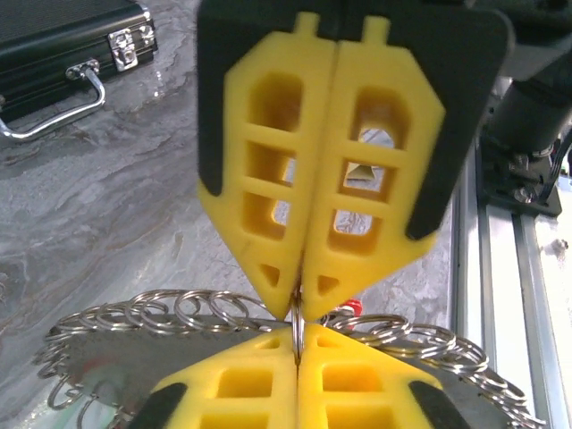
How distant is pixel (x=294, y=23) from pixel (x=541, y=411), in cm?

25.0

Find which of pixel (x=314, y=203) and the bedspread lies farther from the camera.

not in the image

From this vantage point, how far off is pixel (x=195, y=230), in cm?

26.7

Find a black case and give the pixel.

(x=63, y=45)

